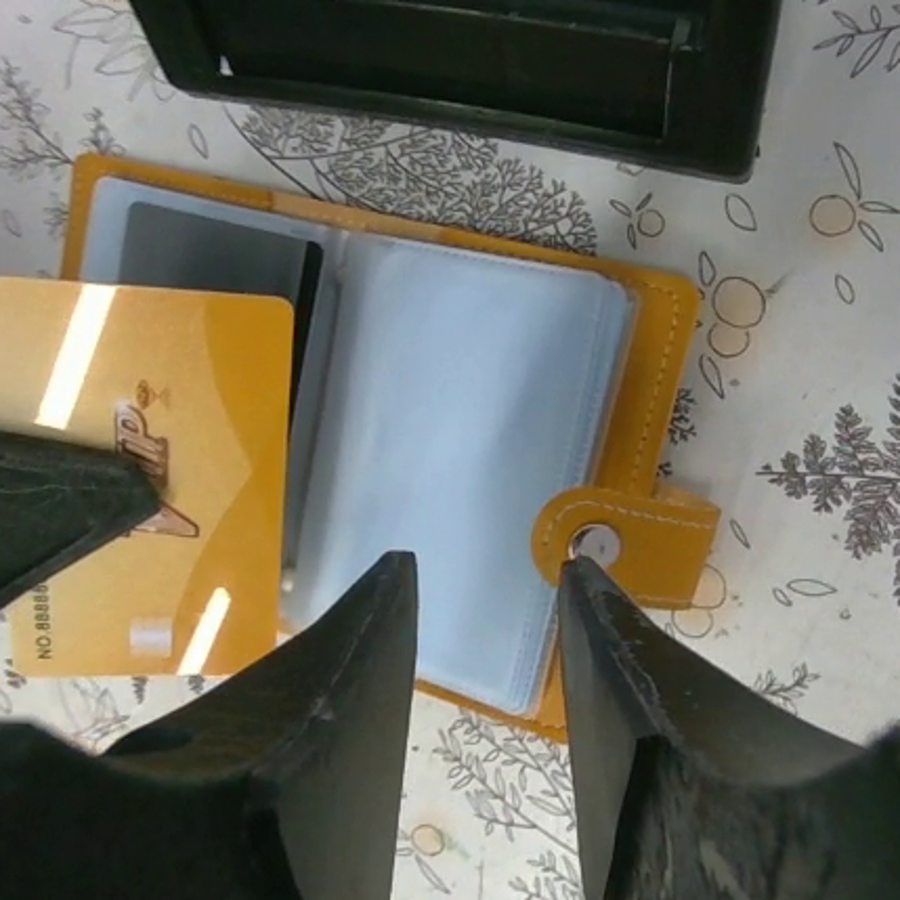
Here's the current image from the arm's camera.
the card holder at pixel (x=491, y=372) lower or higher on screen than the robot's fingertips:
Higher
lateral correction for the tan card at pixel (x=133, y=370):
Left
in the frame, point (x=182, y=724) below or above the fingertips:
Below
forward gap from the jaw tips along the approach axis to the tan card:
4.1 cm
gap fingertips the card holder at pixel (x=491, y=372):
5.7 cm
